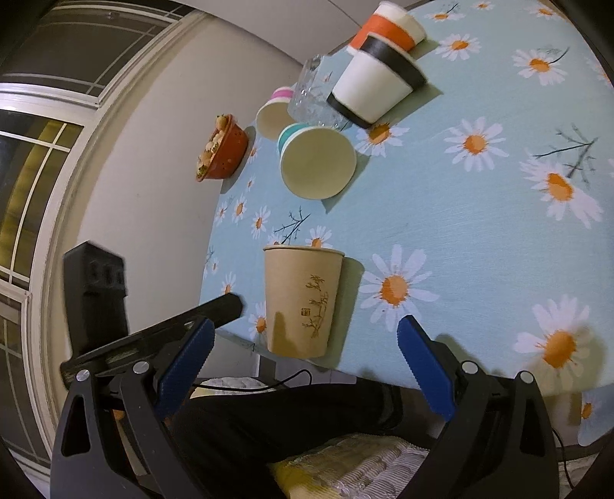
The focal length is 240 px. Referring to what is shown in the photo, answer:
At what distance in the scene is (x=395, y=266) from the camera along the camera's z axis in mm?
171

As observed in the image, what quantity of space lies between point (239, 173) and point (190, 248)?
39.5 centimetres

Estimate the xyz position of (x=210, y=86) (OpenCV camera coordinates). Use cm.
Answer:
(-44.1, -79.4, 83.6)

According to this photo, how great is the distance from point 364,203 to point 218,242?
0.36 metres

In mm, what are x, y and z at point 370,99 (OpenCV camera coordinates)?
(62, -145, 178)

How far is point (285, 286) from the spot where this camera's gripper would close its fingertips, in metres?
0.06

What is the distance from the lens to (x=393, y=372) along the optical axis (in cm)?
14.9

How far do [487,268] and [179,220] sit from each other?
0.84 m

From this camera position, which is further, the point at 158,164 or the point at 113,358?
the point at 158,164

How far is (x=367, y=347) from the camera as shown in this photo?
6.79 inches

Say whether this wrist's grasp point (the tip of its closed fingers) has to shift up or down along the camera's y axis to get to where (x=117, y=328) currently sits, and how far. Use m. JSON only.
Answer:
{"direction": "down", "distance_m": 0.026}

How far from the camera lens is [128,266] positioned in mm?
605

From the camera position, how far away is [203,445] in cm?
22.9

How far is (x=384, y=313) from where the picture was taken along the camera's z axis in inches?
6.64

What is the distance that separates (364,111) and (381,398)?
1.834 feet

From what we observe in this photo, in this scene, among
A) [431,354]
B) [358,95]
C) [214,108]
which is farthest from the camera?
[214,108]

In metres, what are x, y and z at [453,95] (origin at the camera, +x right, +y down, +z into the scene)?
(0.137, -0.147, 0.146)

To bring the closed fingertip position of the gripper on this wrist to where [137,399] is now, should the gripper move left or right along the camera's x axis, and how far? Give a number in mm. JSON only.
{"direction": "left", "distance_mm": 52}

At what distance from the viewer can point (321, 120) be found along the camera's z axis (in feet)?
0.81

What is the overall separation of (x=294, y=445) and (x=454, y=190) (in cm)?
42.9

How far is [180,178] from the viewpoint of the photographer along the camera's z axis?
0.75m

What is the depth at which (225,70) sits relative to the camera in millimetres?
889

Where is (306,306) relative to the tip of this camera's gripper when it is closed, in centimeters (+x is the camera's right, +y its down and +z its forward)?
(0.1, 0.2, 4.9)

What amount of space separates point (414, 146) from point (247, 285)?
0.28 m

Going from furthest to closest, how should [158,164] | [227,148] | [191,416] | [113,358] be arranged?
[158,164] → [227,148] → [191,416] → [113,358]

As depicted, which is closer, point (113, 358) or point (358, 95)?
point (113, 358)
